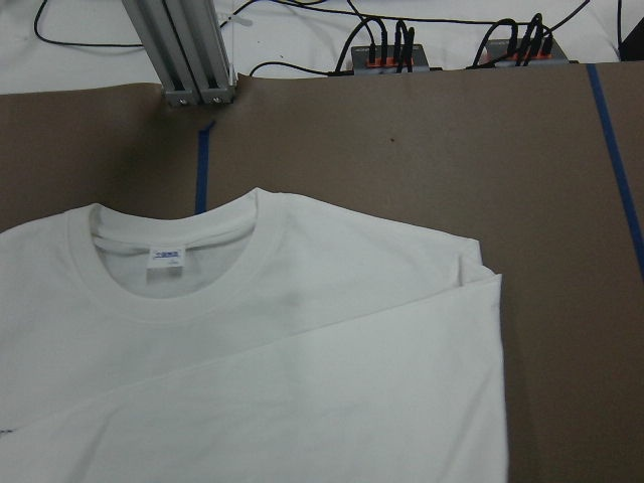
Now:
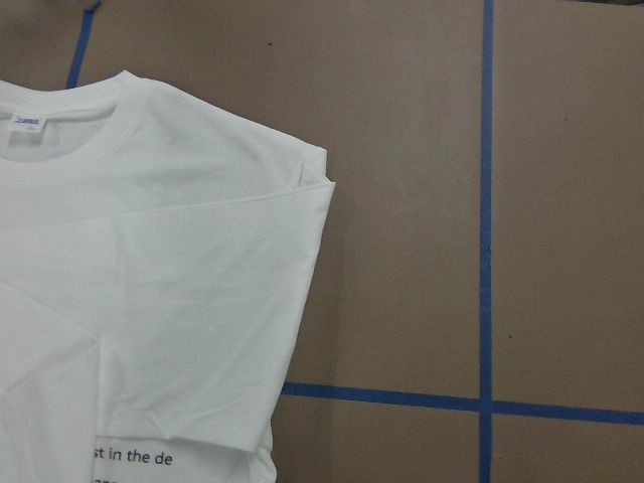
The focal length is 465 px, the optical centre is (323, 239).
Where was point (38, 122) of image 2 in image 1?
[178, 254]
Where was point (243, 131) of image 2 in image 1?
[387, 233]
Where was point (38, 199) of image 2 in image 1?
[193, 335]
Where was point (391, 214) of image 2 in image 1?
[559, 299]
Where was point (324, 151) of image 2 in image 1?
[476, 242]
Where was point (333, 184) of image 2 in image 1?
[499, 277]
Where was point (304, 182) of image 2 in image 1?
[468, 279]
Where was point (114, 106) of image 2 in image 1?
[253, 225]
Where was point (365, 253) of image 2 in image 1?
[544, 344]
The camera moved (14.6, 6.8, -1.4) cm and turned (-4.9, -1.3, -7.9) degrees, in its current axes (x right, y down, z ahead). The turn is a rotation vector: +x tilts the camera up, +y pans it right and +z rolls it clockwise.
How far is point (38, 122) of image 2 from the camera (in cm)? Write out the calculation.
In image 1: (178, 254)
Lens distortion: small
Corrected for the turn = (178, 254) rotated by (4.9, 1.3, 7.9) degrees = (191, 195)
Parallax in x = 191 - 38 = 153 px
Pixels from centre = 191 - 323 = -132 px
Depth = (focal length × move right - pixels from centre × move ahead) / parallax = (465 × 14.6 - (-132) × (-1.4)) / 153 = (6789 - 184.8) / 153 = 6604.2 / 153 = 43.2 cm
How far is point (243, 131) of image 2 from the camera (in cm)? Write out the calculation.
In image 1: (387, 233)
Lens distortion: small
Corrected for the turn = (387, 233) rotated by (4.9, 1.3, 7.9) degrees = (401, 203)
Parallax in x = 401 - 243 = 158 px
Pixels from centre = 401 - 323 = 78 px
Depth = (focal length × move right - pixels from centre × move ahead) / parallax = (465 × 14.6 - 78 × (-1.4)) / 158 = (6789 - (-109.2)) / 158 = 6898.2 / 158 = 43.7 cm
